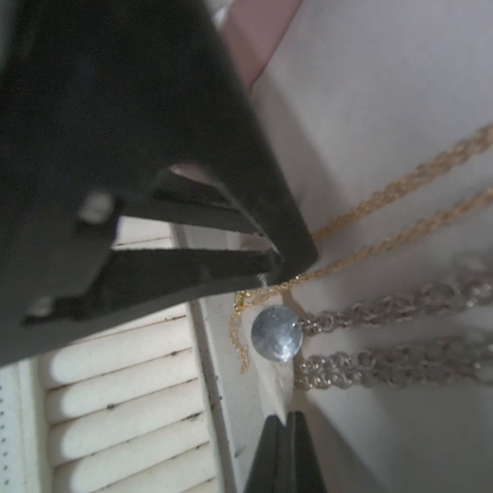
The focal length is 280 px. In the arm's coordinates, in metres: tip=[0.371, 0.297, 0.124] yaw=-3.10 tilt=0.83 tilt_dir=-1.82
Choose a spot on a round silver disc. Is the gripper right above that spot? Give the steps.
Round silver disc: at (277, 334)
Going straight down, the gripper lands at: (265, 409)
Error right in the image: about -0.004 m
Error up in the image: about 0.025 m
Image right, in the arm's axes = (cos(yaw), sin(yaw)) = (cos(-3.10), sin(-3.10)) = (-0.999, -0.042)
Image up, in the arm's axes = (-sin(yaw), cos(yaw)) = (0.042, -0.999)
Move = error right * image right + error up * image up = -0.004 * (-0.999, -0.042) + 0.025 * (0.042, -0.999) = (0.005, -0.025) m
Goal = tip + move = (0.371, 0.297) + (0.005, -0.025) = (0.376, 0.272) m
Distance to move = sqrt(0.005^2 + (-0.025)^2) = 0.025 m
Lined up (within 0.02 m)? 0.025 >= 0.02, so no
